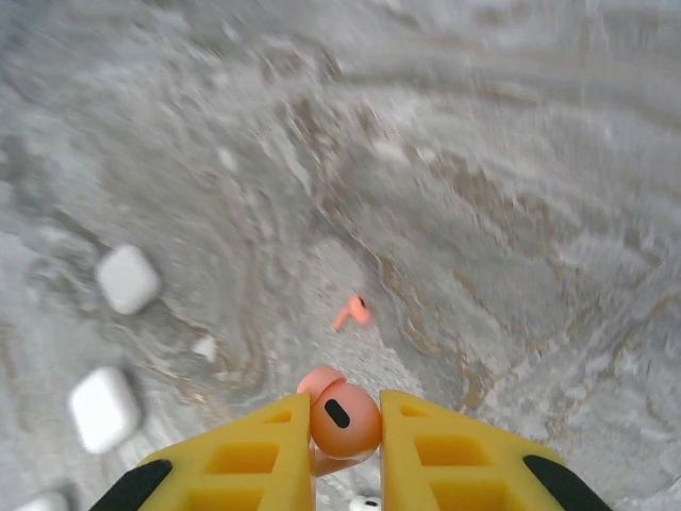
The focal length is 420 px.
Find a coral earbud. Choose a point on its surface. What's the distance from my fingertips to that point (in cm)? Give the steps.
Where the fingertips would meet: at (347, 413), depth ≈ 9.4 cm
Coral earbud: at (346, 423), depth ≈ 8.4 cm
Ahead = object depth - fingertip depth = 8.4 - 9.4 = -1.0 cm
Right of the fingertips ≈ 0.0 cm
Down from the fingertips ≈ -0.2 cm
Total distance = √(ahead² + right² + down²) = √((-1.0)² + 0.0² + (-0.2)²) = 1.0 cm
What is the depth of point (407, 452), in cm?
6.5
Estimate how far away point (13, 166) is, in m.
0.473
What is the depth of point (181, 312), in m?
0.341
